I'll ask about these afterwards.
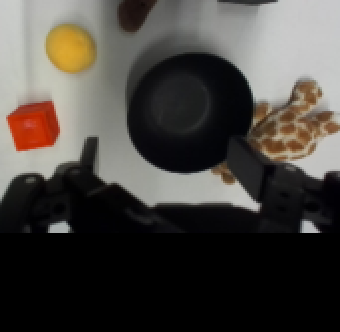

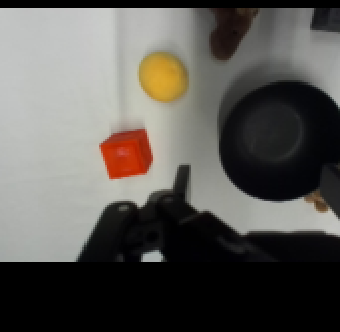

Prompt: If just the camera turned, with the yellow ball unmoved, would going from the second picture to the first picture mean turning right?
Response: Yes

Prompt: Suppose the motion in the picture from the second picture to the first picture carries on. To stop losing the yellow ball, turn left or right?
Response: Left

